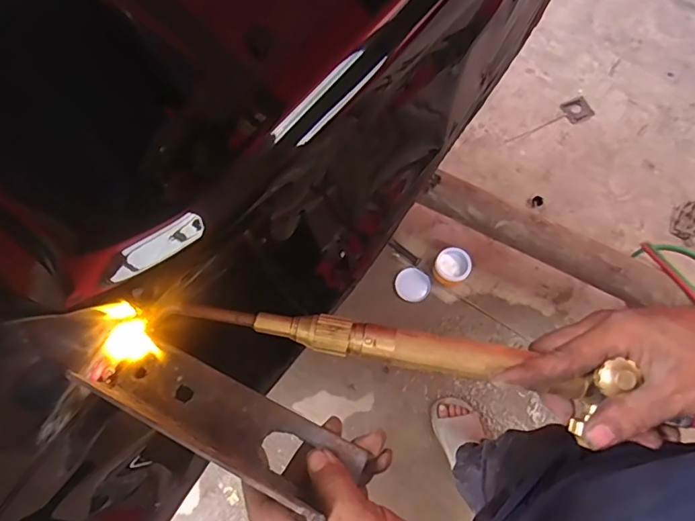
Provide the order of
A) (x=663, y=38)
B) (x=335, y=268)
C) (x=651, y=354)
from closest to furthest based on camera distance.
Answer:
(x=651, y=354), (x=335, y=268), (x=663, y=38)

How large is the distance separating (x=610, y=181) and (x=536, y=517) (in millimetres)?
1502

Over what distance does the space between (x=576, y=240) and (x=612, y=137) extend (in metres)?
0.62

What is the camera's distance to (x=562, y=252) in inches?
51.90

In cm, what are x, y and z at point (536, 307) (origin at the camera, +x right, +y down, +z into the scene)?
(57.6, 14.2, 150.0)

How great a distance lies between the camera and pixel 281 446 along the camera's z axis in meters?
1.33

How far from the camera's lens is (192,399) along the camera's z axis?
349 mm

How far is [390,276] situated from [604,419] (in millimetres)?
1224

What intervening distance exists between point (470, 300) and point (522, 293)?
0.528 feet

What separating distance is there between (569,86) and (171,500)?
182.5 centimetres

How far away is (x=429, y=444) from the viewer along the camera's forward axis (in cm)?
134.5

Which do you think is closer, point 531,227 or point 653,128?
point 531,227

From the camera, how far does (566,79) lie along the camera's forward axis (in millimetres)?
1777

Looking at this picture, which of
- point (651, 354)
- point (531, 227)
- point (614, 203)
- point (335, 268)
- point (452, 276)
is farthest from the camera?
point (614, 203)

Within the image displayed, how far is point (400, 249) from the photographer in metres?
1.55

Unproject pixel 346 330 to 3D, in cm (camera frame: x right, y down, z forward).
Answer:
(-0.1, 4.8, 33.4)

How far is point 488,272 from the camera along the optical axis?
151.6cm

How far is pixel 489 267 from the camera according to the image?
152.3 centimetres

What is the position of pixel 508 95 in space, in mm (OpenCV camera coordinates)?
(582, -596, 1781)

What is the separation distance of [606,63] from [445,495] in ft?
5.24

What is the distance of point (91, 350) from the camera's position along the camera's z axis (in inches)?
13.49

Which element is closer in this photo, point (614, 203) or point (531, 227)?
point (531, 227)
